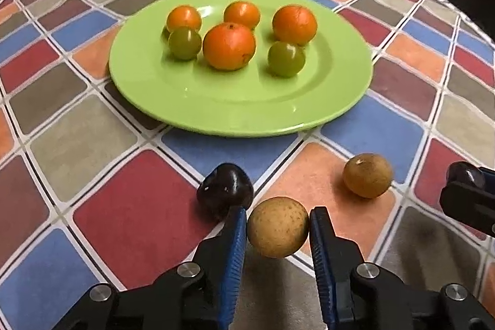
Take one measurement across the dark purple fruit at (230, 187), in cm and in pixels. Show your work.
Actual size: about 2.8 cm
Edge pixels: (199, 202), (249, 178)
Size in pixels = sqrt((249 - 199)^2 + (202 - 178)^2) = 55 px
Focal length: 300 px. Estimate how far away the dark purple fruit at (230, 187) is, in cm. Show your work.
Distance = focal length * actual size / size in pixels = 300 * 2.8 / 55 = 15.3 cm
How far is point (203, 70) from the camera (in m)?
0.221
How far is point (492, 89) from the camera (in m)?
0.291
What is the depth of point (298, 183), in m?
0.174
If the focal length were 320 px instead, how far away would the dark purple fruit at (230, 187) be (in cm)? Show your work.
Distance = focal length * actual size / size in pixels = 320 * 2.8 / 55 = 16.3 cm
